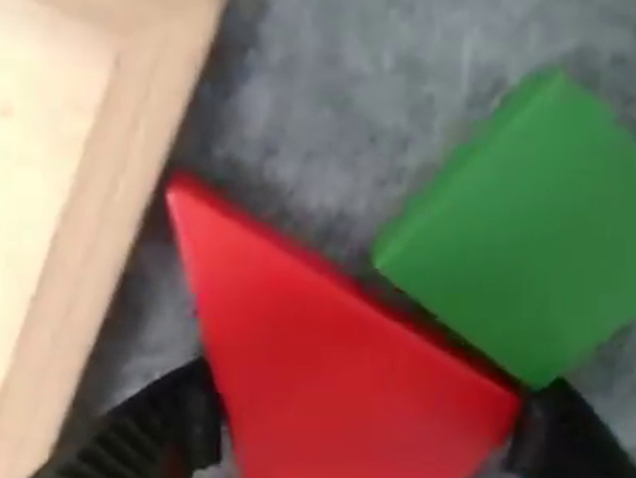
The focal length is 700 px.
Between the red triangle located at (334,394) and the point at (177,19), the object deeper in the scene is the red triangle located at (334,394).
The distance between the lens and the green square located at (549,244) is 10.0 centimeters.
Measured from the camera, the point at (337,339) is 10.6 centimeters away.
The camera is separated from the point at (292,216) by 10.7 centimeters.
